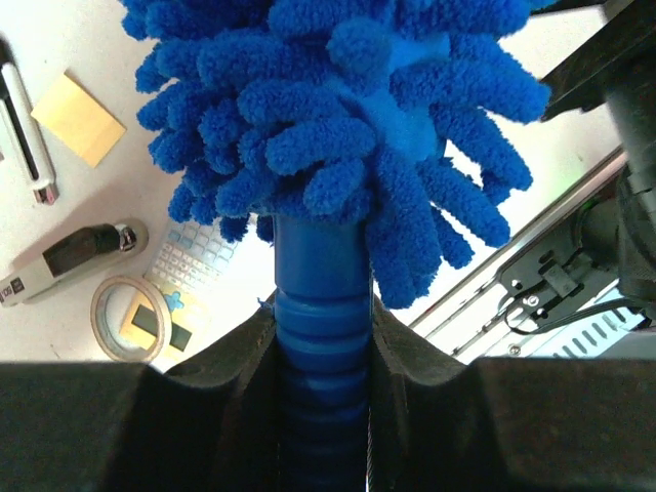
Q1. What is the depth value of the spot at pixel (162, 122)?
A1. 9.5 centimetres

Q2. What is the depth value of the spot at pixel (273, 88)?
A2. 8.1 centimetres

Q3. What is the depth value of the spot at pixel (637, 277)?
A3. 24.4 centimetres

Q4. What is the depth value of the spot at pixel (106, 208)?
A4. 39.9 centimetres

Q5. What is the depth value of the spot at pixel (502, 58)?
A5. 8.5 centimetres

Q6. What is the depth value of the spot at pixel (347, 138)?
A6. 8.3 centimetres

